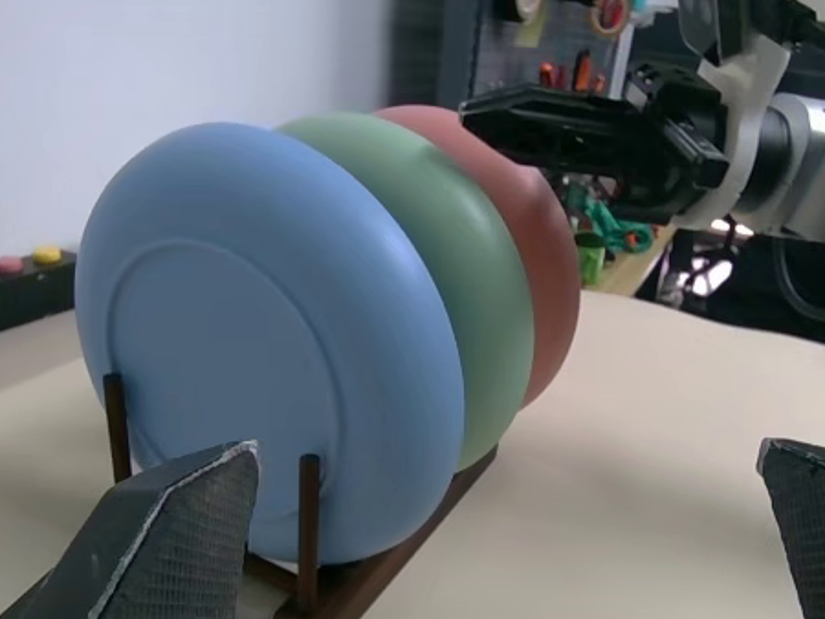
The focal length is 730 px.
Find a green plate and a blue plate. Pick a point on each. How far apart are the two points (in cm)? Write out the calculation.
Green plate: pixel (440, 207), depth ~ 26.1 cm
Blue plate: pixel (263, 306), depth ~ 23.7 cm
Difference across the image ~ 7.0 cm
Depth difference = 26.1 - 23.7 = 2.4 cm
Distance = sqrt(difference across the image**2 + depth difference**2) = sqrt(7.0**2 + 2.4**2) = 7.4 cm
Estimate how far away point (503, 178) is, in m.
0.285
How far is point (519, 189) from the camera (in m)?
0.286
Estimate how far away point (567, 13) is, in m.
0.988
